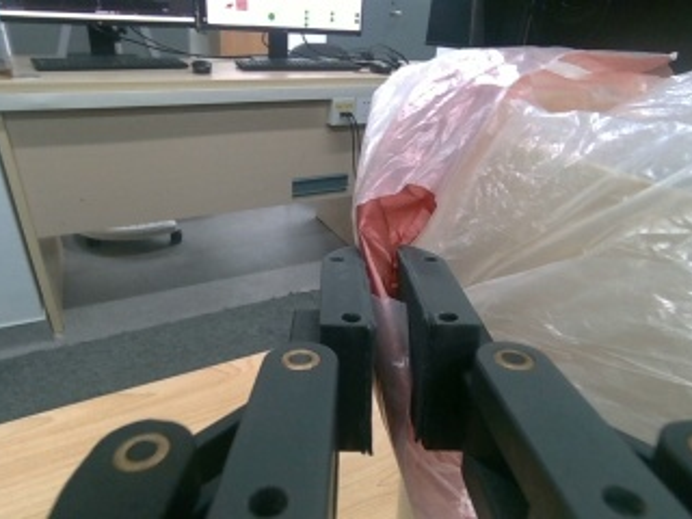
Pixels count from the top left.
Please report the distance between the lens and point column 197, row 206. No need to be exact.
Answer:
The z-distance from the camera to point column 197, row 206 is 1.45 metres.
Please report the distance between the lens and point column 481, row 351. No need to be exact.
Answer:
The z-distance from the camera to point column 481, row 351 is 0.07 metres.
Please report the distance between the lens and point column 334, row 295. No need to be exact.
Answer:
The z-distance from the camera to point column 334, row 295 is 0.09 metres.
